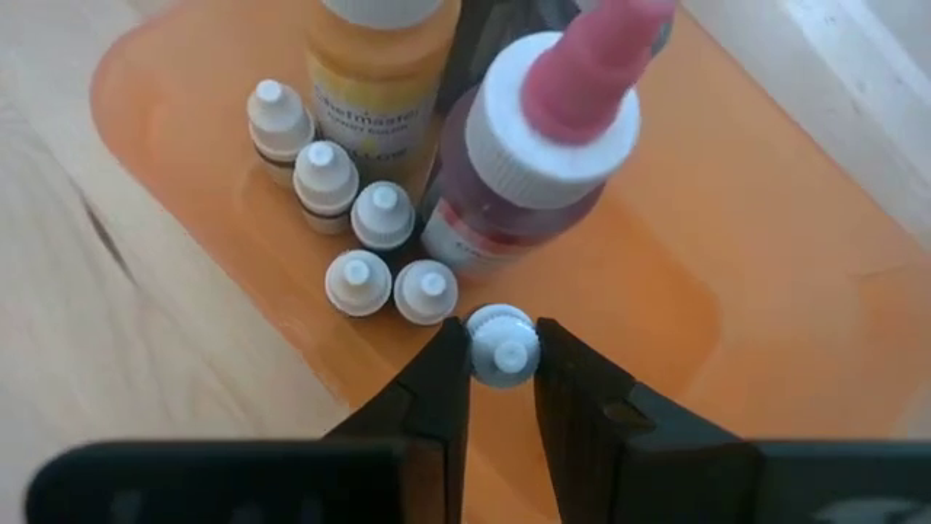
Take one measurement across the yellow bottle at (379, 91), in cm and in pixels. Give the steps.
Real size ≈ 3.1 cm
Opposite edges: (312, 91), (437, 91)
Size in pixels = 437 - 312 = 125 px
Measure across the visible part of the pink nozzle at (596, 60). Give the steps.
Real size ≈ 1.2 cm
Opposite edges: (560, 38), (633, 84)
Size in pixels = √((633 - 560)² + (84 - 38)²) = 86 px
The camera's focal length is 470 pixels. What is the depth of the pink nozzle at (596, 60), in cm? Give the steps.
Depth = focal length × real size / size in pixels = 470 × 1.2 / 86 = 6.6 cm
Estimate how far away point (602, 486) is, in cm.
6.7
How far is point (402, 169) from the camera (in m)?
0.147
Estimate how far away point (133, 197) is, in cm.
14.3
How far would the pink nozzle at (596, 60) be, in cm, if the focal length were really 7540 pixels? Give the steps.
Depth = focal length × real size / size in pixels = 7540 × 1.2 / 86 = 105.2 cm
